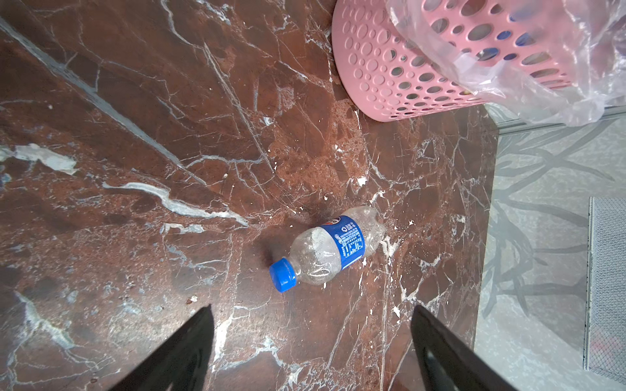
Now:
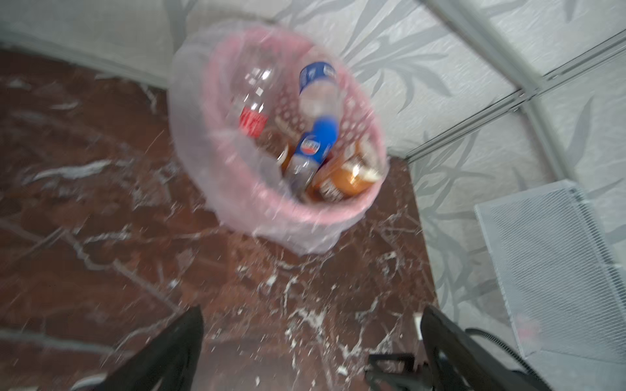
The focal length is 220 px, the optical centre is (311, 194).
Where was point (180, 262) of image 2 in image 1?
[279, 98]
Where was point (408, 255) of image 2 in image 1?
[473, 227]
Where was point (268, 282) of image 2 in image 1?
[358, 181]
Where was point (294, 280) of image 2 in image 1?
[381, 194]
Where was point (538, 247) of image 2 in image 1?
out of view
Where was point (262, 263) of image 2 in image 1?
[358, 156]
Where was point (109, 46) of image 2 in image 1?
out of view
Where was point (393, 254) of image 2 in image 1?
[463, 219]
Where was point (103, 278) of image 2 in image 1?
[187, 59]
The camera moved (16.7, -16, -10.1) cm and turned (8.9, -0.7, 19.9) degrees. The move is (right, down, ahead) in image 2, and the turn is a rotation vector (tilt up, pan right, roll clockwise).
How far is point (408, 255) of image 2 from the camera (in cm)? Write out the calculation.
In image 1: (473, 227)
Lens distortion: small
Without the rotation = (473, 227) rotated by (-8.9, 0.7, -19.9) degrees = (487, 203)
Disparity in x = 487 - 408 = 79 px
Pixels from centre = 487 - 311 = 176 px
Depth = (focal length * move right - pixels from centre * move ahead) / disparity = (220 * 16.7 - 176 * (-10.1)) / 79 = (3674 - (-1777.6)) / 79 = 5451.6 / 79 = 69.0 cm
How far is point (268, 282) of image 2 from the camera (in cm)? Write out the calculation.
In image 1: (358, 181)
Lens distortion: small
Without the rotation = (358, 181) rotated by (-8.9, 0.7, -19.9) degrees = (359, 199)
Disparity in x = 359 - 268 = 91 px
Pixels from centre = 359 - 311 = 48 px
Depth = (focal length * move right - pixels from centre * move ahead) / disparity = (220 * 16.7 - 48 * (-10.1)) / 91 = (3674 - (-484.8)) / 91 = 4158.8 / 91 = 45.7 cm
